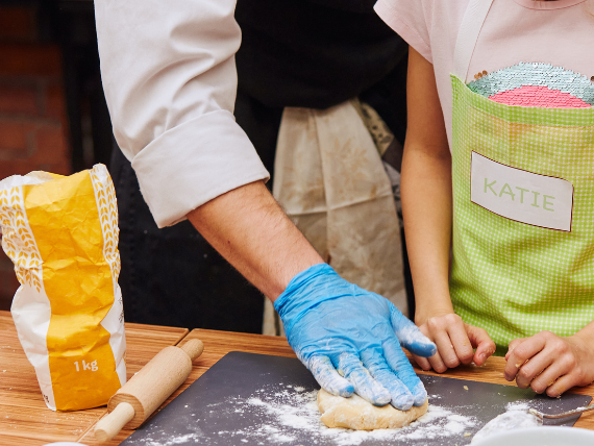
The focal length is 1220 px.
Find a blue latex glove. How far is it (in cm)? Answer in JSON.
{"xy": [353, 339], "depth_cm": 130.6}
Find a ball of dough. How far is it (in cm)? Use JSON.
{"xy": [363, 413], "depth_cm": 121.1}
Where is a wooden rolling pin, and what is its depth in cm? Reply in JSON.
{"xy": [148, 389], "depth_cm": 123.4}
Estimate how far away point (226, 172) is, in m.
1.388
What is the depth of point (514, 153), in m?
1.433
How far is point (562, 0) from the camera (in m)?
1.412
